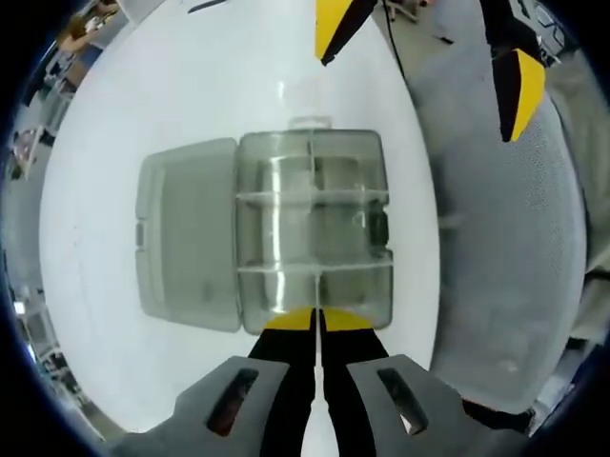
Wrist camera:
- Not the pixel distance, the real one: how far is point <416, 87> from the white table near <191, 86>?
a) 8.5 inches
b) 5.7 inches
c) 12.7 inches
d) 19.0 inches
- c
- Okay, how far behind point <386, 201> does the white table near <191, 86> sit?
a) 0.2 inches
b) 1.0 inches
c) 0.5 inches
d) 2.1 inches
- d
- Depth estimate for point <298, 169>, please.
a) 4.2 inches
b) 13.9 inches
c) 7.7 inches
d) 25.2 inches
- c
- Please report the distance between the lens and point <291, 181>.
a) 2.3 inches
b) 4.1 inches
c) 7.6 inches
- c
